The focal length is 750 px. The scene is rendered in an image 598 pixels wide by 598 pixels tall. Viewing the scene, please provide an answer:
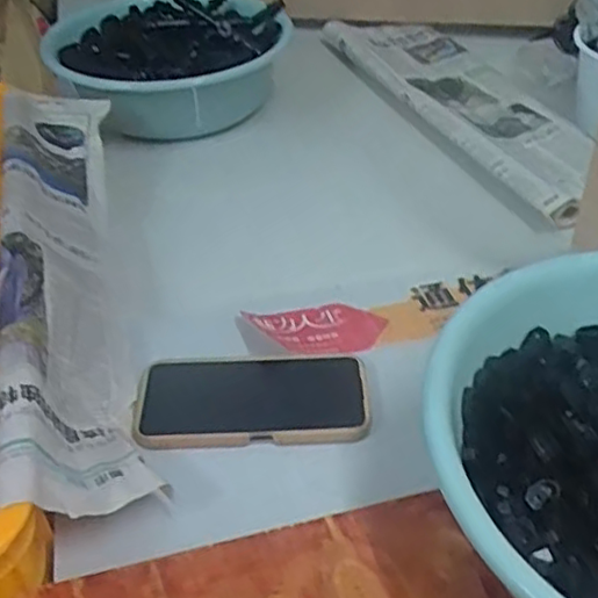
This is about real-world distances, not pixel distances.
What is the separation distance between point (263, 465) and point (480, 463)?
0.510 feet

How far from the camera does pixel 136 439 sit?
0.53m

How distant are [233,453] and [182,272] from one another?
0.78 m

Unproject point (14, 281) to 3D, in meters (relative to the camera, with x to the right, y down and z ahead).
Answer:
(-0.209, -0.013, 0.551)

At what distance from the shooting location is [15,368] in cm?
47.9

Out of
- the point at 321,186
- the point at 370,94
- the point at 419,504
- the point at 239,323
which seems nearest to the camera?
the point at 419,504

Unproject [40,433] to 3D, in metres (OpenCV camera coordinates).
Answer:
(-0.160, 0.083, 0.463)

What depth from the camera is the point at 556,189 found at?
2.448 feet

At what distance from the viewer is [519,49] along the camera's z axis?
3.374 ft

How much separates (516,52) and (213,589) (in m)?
0.85

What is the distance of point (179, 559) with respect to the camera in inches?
17.40

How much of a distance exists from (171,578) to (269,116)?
0.68 m

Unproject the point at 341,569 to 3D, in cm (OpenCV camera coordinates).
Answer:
(2.5, 16.0, 44.1)

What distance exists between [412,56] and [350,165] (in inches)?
7.22

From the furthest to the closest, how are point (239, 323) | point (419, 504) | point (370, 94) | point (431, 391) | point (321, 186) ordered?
point (321, 186) → point (370, 94) → point (239, 323) → point (419, 504) → point (431, 391)

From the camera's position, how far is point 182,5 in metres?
0.90

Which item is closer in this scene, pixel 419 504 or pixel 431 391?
pixel 431 391

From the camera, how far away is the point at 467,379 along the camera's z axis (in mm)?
464

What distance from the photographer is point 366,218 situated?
1.29 meters

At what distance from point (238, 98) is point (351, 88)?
200 millimetres

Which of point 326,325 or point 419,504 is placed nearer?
point 419,504

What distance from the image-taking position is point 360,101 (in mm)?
1060
